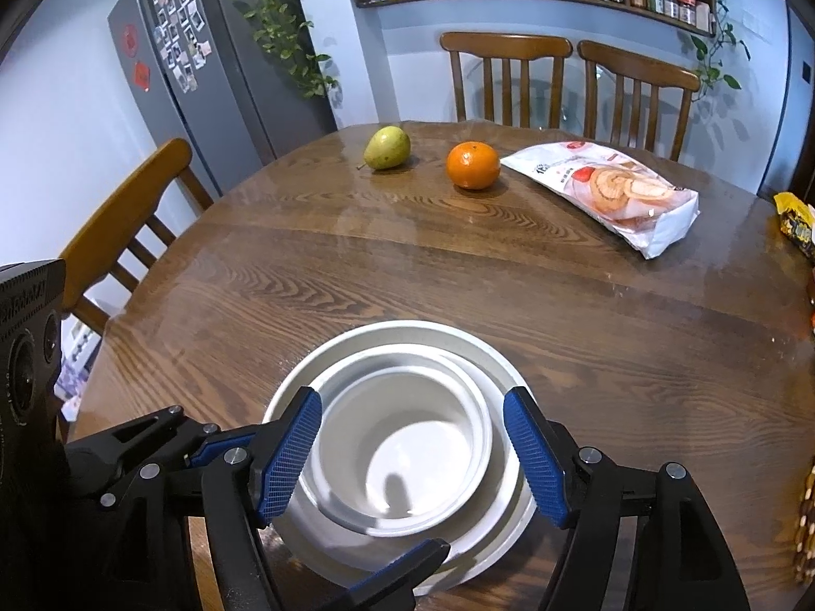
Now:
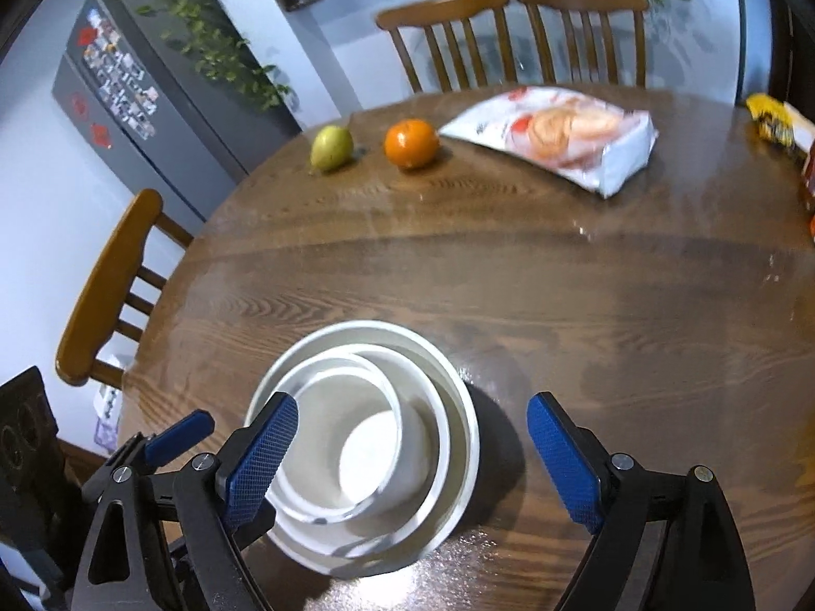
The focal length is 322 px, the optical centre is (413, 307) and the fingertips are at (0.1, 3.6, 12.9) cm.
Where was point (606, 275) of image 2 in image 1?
[641, 329]
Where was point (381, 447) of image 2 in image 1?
[418, 459]
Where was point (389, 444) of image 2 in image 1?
[427, 458]
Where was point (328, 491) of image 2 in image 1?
[355, 495]
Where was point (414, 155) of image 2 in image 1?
[475, 177]
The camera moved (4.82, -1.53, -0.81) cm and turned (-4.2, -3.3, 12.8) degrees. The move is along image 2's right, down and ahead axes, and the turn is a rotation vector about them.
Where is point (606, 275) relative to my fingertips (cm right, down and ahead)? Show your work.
Same point in image 1: (641, 329)
Lens distortion: too large to triangulate
Estimated depth ≈ 20.2 cm
Right of the camera ≈ 13.9 cm
Down from the camera ≈ -2.3 cm
From the fingertips = (right, down, depth) - fingertips = (13.9, -2.3, 20.2) - (0.1, 3.6, 12.9) = (13.8, -5.9, 7.3) cm
Between the fingers? no
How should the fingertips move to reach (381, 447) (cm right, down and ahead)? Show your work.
Same point in image 1: (418, 459)
Lens distortion: small
Corrected for the turn = (418, 459) rotated by (4.2, 3.3, -12.8) degrees = (466, 425)
Parallax in x = 466 - 381 = 85 px
Pixels from centre = 466 - 413 = 53 px
Depth = (focal length * move right - pixels from centre * move ahead) / parallax = (322 * 4.82 - 53 * (-0.81)) / 85 = (1552.04 - (-42.93)) / 85 = 1594.97 / 85 = 18.8 cm
Right of the camera ≈ -2.0 cm
Down from the camera ≈ 8.8 cm
From the fingertips = (right, down, depth) - fingertips = (-2.0, 8.8, 18.8) - (0.1, 3.6, 12.9) = (-2.1, 5.2, 5.9) cm
Between the fingers? no
